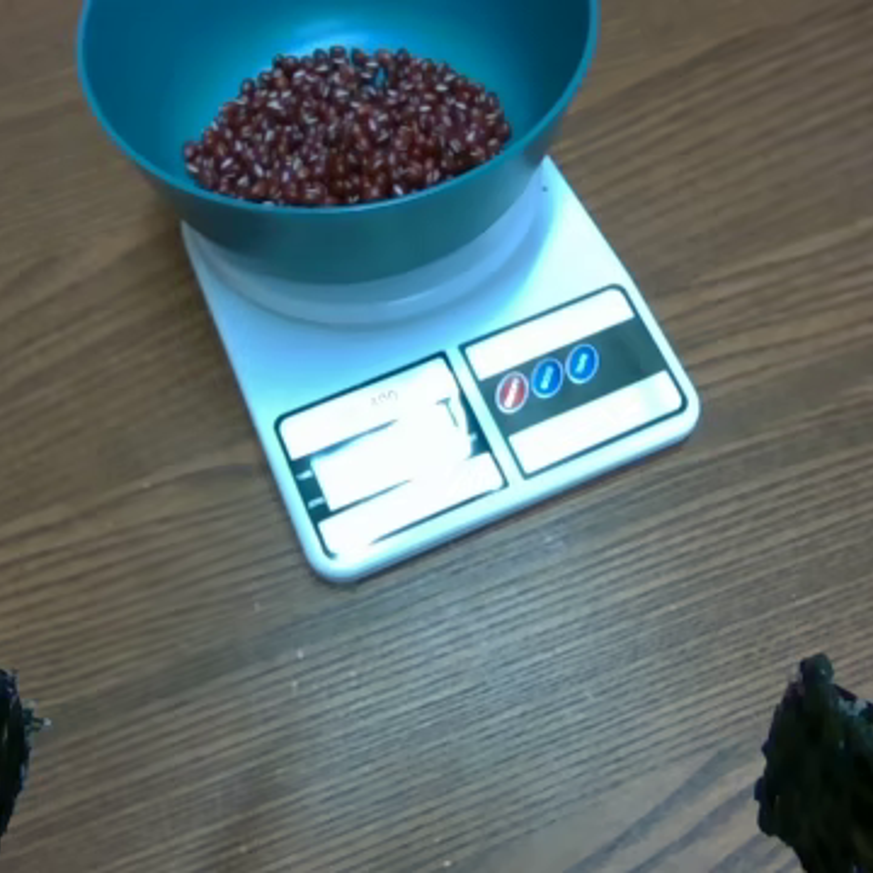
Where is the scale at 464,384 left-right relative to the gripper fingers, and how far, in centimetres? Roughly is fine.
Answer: Probably 2 cm right.
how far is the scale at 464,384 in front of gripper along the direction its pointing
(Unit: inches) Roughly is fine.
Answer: Approximately 8 in.
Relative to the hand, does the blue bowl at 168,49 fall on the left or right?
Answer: I'm going with left.
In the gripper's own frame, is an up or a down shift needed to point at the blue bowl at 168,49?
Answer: It's up in the gripper's frame.
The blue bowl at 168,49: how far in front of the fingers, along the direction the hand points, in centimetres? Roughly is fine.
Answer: The blue bowl at 168,49: 25 cm.
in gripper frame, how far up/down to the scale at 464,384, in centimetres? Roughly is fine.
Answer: You'd move 4 cm down.
